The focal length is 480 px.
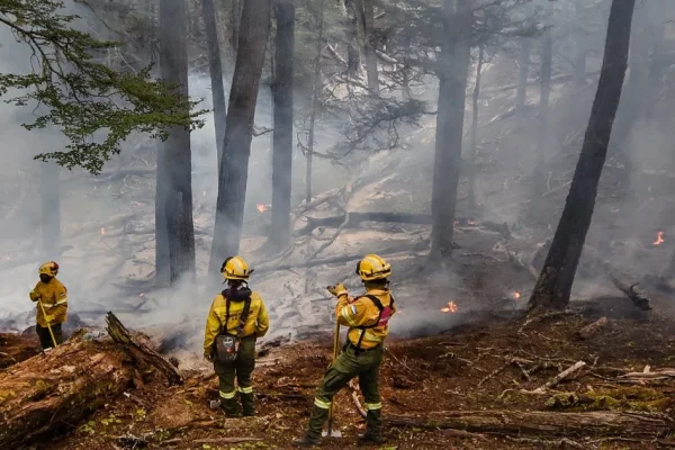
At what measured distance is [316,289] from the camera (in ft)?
47.5

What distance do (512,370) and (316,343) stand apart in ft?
11.6

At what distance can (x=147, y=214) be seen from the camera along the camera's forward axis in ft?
80.9

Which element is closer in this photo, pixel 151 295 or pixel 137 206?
pixel 151 295

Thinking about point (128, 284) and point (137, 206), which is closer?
point (128, 284)

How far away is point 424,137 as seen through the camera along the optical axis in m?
31.4

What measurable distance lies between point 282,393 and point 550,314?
624 centimetres

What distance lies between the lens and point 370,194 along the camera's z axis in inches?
1019

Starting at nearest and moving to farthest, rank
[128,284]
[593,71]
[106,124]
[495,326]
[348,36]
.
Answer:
[106,124] < [495,326] < [128,284] < [348,36] < [593,71]

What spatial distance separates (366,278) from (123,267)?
52.9 ft

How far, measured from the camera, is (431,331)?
10336 mm

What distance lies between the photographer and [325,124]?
3002cm

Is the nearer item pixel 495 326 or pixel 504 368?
pixel 504 368

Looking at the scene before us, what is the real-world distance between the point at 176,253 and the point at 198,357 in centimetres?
458

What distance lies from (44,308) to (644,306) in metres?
11.6

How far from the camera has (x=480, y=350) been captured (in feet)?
26.9

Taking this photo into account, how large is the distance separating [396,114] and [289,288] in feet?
22.1

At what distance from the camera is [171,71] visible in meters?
12.4

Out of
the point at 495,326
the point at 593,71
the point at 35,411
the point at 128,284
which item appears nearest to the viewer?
the point at 35,411

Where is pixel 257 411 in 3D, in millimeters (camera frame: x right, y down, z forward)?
(-1007, 2330, 6059)

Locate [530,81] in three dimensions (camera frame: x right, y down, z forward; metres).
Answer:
(13.48, -10.02, 33.81)

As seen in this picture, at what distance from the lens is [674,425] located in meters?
4.82

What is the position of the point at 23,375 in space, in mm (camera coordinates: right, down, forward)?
(-3332, 1591, 5129)
